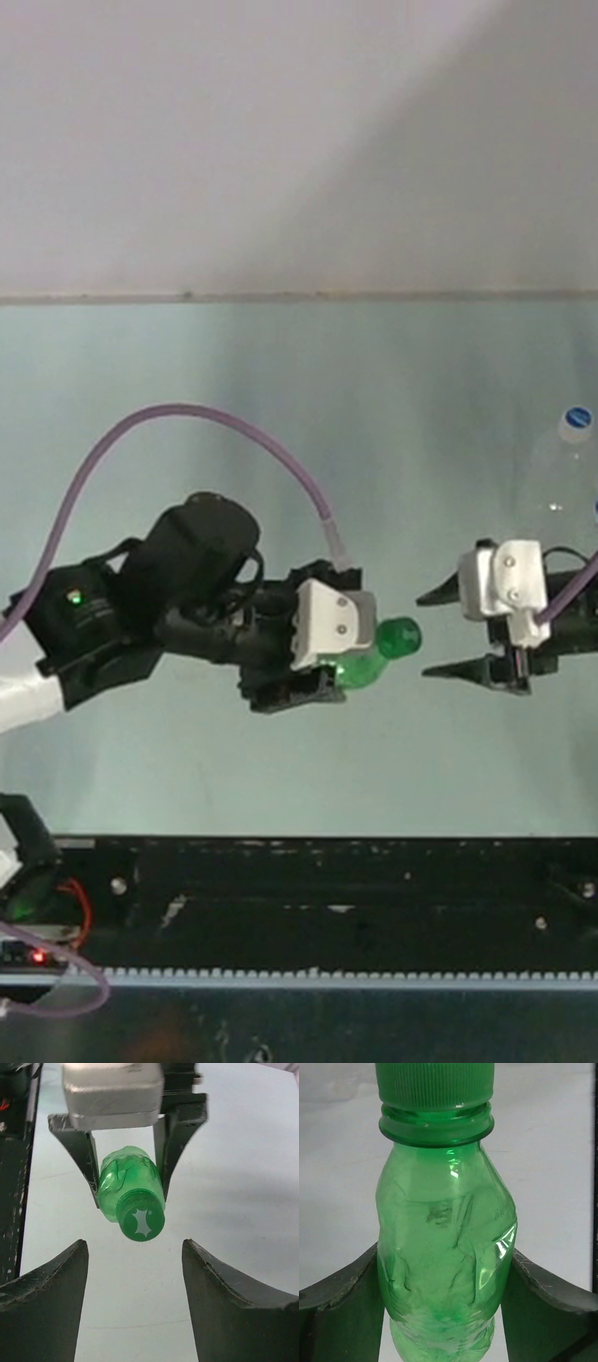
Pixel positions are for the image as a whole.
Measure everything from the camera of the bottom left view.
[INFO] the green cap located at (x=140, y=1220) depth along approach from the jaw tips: 2cm
